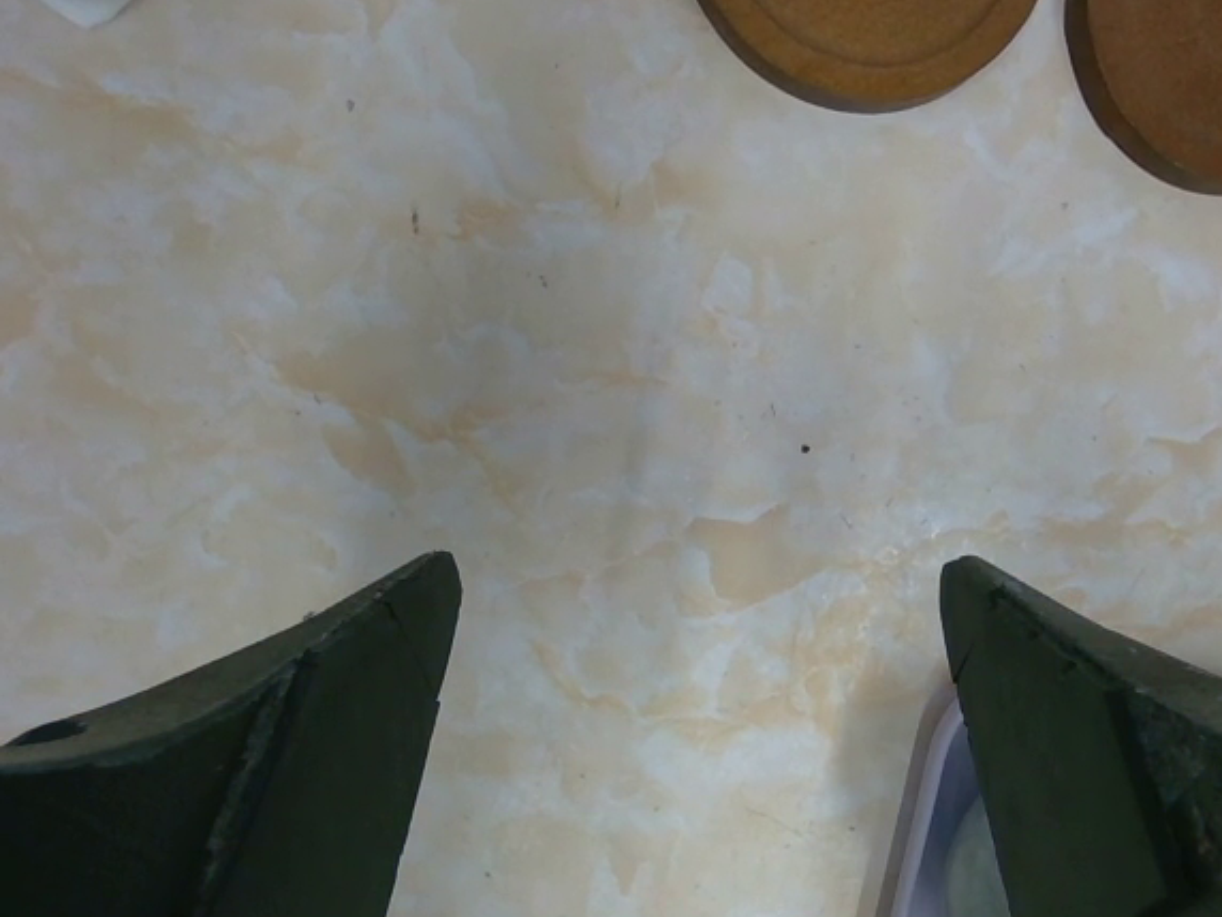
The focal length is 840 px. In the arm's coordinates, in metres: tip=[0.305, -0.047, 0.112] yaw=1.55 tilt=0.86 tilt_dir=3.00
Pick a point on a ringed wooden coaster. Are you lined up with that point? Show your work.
Ringed wooden coaster: at (851, 33)
Going straight down, the gripper lands at: (657, 531)
Error right in the picture ≈ 0.054 m
Error up in the picture ≈ 0.141 m
Picture right, in the arm's axes = (cos(yaw), sin(yaw)) = (cos(1.55), sin(1.55)) = (0.021, 1.000)
Picture up, in the arm's axes = (-sin(yaw), cos(yaw)) = (-1.000, 0.021)
Move = error right × picture right + error up × picture up = 0.054 × (0.021, 1.000) + 0.141 × (-1.000, 0.021) = (-0.140, 0.057) m
Goal = tip + move = (0.305, -0.047) + (-0.140, 0.057) = (0.165, 0.010) m
Length of the move = √((-0.140)² + 0.057²) = 0.151 m
Lined up (within 0.02 m)? 0.151 ≥ 0.02, so no
